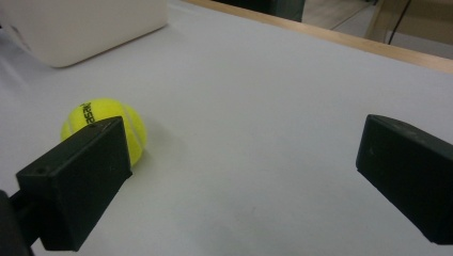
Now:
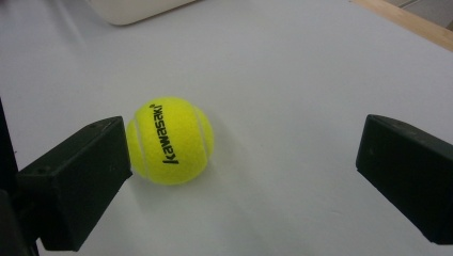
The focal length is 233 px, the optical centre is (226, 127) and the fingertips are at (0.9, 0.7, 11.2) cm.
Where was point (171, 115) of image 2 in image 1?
[98, 107]
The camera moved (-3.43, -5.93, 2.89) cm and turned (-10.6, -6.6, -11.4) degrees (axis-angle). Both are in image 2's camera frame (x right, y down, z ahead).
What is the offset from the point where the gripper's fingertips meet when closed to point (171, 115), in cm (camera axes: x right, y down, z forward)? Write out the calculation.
Same point in image 1: (98, 107)
Lens distortion: small
Corrected for the turn = (98, 107) rotated by (10.6, 6.6, 11.4) degrees = (137, 42)
Shift in y = 42 - 115 = -73 px
Pixels from centre = 42 - 127 = -85 px
Depth = (focal length * move down - pixels from centre * move ahead) / shift = (233 * (-5.93) - (-85) * 2.89) / (-73) = (-1381.69 - (-245.65)) / (-73) = -1136.04 / (-73) = 15.6 cm
Right of the camera = (x - centre x) * depth / focal length = (171 - 226) * 15.6 / 233 = -3.7 cm
Down from the camera = (y - centre y) * depth / focal length = (115 - 127) * 15.6 / 233 = -0.8 cm
Offset = (right, down, depth) - fingertips = (-3.7, -0.8, 15.6) - (0.9, 0.7, 11.2) = (-4.6, -1.5, 4.4) cm
Between the fingers? no
